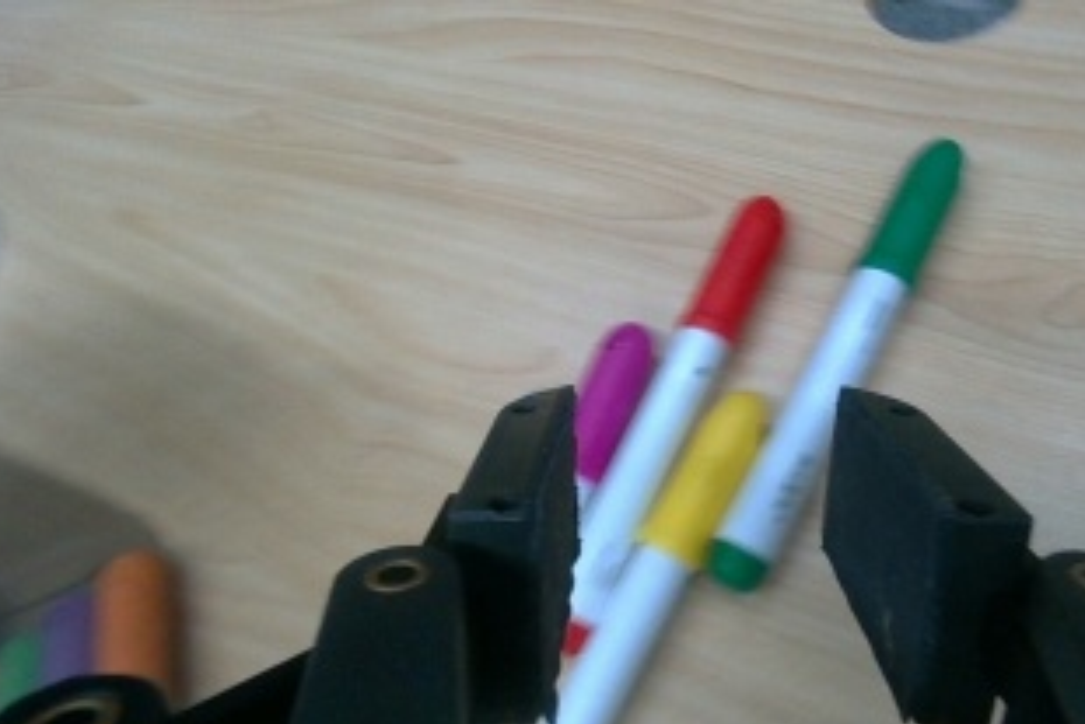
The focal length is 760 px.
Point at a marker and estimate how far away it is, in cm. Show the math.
Location: (761, 519)
Endpoints: (815, 351), (865, 377)
Span in the image = √((865 - 815)² + (377 - 351)²) = 56 px
Real span ≈ 1.4 cm
Depth = focal length · real span / span in the image = 760 · 1.4 / 56 = 19.0 cm
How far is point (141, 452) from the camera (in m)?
0.259
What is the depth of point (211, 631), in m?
0.225
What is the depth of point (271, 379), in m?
0.257
